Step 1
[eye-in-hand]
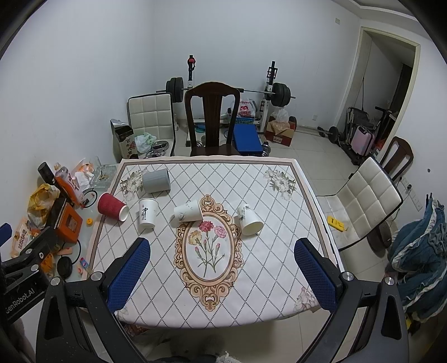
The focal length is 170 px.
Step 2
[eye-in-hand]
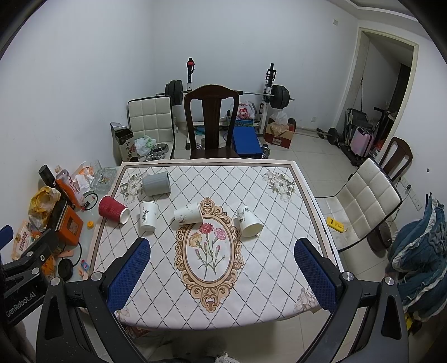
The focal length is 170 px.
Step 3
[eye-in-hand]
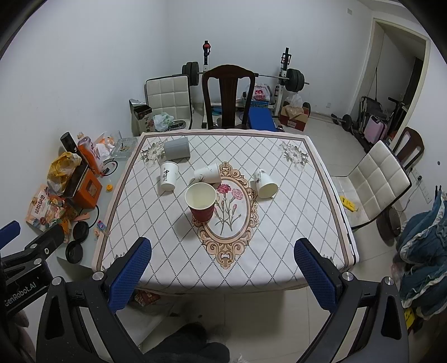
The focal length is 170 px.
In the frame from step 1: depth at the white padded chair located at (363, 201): 860 mm
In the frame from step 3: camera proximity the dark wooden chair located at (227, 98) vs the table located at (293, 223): the table
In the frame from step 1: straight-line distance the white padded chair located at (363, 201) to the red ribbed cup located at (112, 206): 1369 mm
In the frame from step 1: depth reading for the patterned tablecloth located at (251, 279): 465 mm
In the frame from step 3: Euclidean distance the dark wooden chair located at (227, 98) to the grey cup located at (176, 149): 868 mm
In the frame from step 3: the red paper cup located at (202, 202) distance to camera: 474 mm
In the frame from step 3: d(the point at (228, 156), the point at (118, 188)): 485 mm
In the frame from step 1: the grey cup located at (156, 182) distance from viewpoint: 612 mm
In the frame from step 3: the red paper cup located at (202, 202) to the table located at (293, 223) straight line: 315 mm
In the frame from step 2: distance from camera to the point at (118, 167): 772 mm
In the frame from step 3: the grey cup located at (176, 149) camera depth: 659 mm
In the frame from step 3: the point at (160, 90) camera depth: 1284 mm
